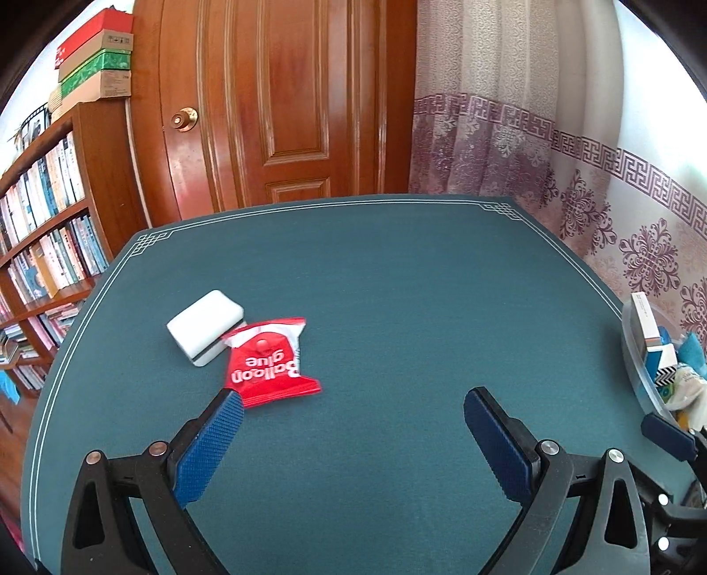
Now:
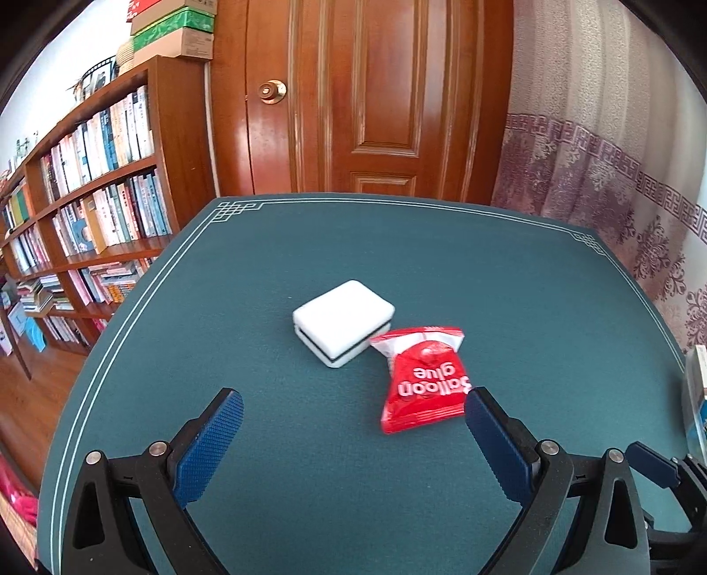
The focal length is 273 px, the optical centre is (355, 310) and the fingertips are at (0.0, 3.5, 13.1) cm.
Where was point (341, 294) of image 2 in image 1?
[202, 304]
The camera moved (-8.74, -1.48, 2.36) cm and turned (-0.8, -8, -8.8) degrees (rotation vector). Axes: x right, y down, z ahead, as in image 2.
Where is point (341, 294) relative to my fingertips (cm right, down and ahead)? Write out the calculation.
Same point in image 1: (202, 304)
Lens distortion: too large to triangulate
Depth by eye: about 20.0 cm
Right of the camera = (x - centre x) * depth / focal length = (341 - 355) * 20.0 / 273 = -1.0 cm
Down from the camera = (y - centre y) * depth / focal length = (294 - 310) * 20.0 / 273 = -1.2 cm
Offset = (right, down, depth) - fingertips = (-1.0, -1.2, 20.0) - (0.0, 3.5, 13.1) = (-1.0, -4.7, 6.9) cm
If I closed now, would that point be between the fingertips? no
